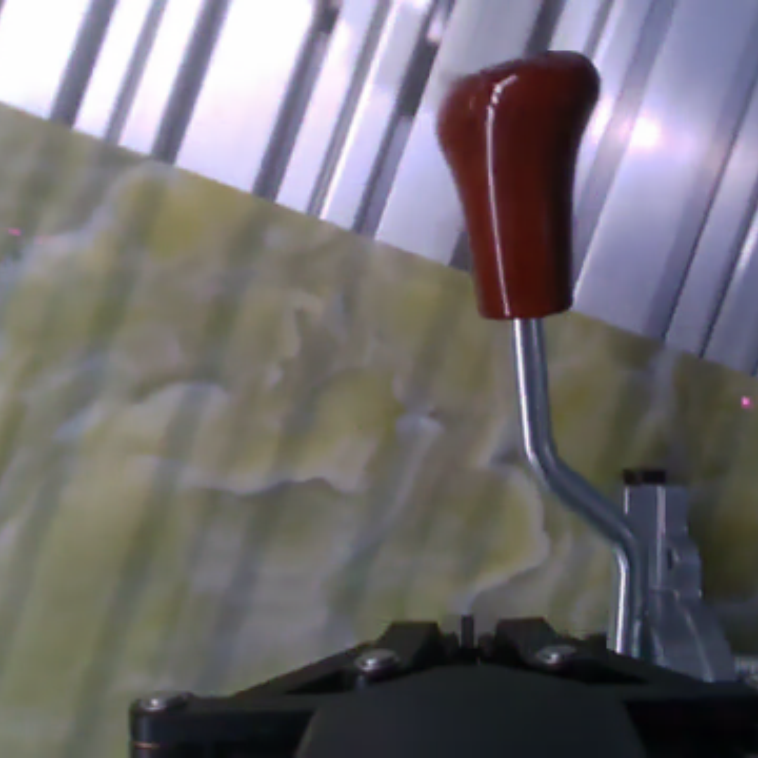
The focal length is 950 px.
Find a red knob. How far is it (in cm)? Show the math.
Position in the image: (514, 112)
Edges: (491, 316), (524, 59)
Size in pixels = √((524 − 491)² + (316 − 59)²) = 259 px
Real size ≈ 7.2 cm
Depth = focal length × real size / size in pixels = 950 × 7.2 / 259 = 26.4 cm
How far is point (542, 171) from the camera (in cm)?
26.1
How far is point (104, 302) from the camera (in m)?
0.359
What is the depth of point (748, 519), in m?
0.370
